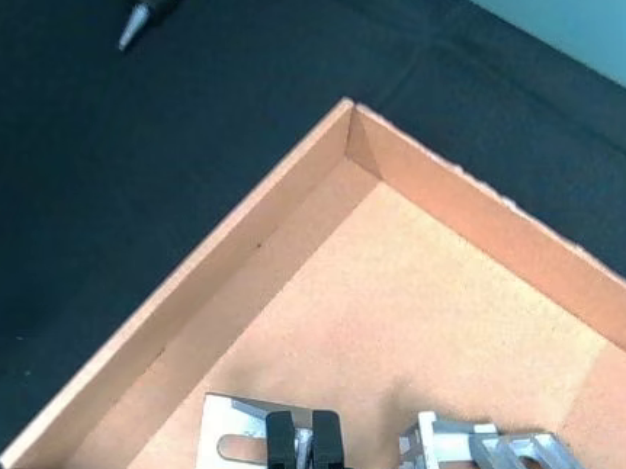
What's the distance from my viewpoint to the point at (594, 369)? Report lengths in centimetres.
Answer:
25.5
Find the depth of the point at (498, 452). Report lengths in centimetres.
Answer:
22.4
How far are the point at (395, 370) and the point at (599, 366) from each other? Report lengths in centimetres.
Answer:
8.7
